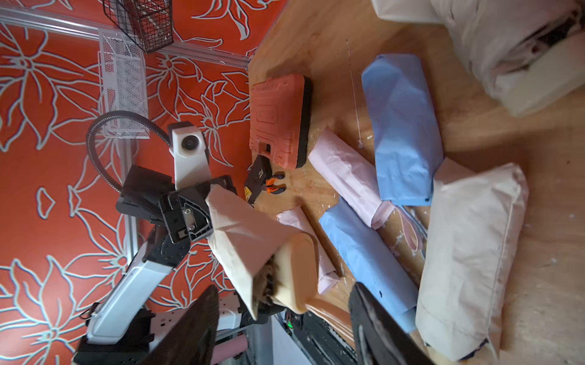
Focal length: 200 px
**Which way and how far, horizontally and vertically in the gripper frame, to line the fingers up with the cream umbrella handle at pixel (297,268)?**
Right by 1 cm; down by 2 cm.

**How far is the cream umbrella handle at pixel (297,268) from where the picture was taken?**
13 cm.

